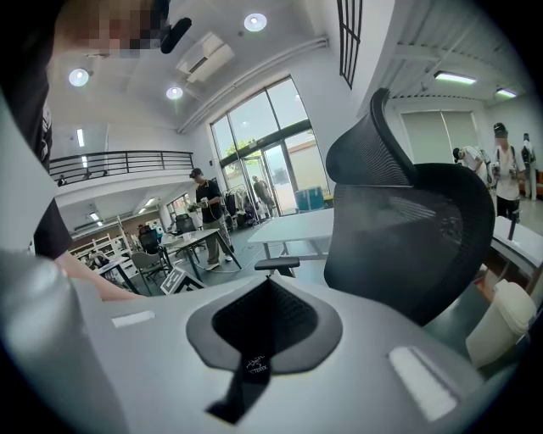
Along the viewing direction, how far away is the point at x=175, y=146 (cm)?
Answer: 413.5 cm.
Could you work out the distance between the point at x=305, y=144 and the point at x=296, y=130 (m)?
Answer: The distance is about 0.507 m.
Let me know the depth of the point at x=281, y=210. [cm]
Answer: The camera is 416.0 cm from the point at x=281, y=210.
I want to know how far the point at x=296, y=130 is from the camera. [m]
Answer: About 3.284 m from the camera.
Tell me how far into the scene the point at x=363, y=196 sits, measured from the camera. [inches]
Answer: The camera is 11.3 in from the point at x=363, y=196.
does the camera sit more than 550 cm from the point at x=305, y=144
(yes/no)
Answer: No
